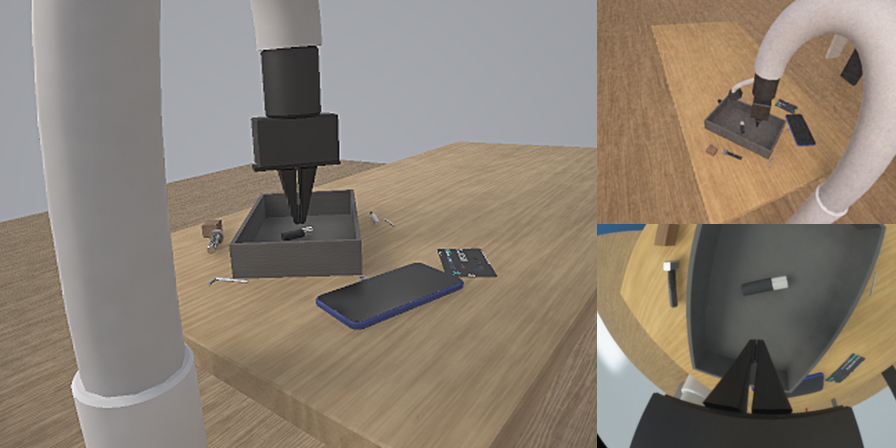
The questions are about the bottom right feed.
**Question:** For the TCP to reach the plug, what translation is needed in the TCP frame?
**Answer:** To get to the plug: 0.7 cm right, 5.1 cm up and 2.4 cm forward.

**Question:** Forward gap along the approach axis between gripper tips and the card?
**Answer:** Around 3.9 cm forward.

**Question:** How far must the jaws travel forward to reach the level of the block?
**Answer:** About 1.9 cm along the axis.

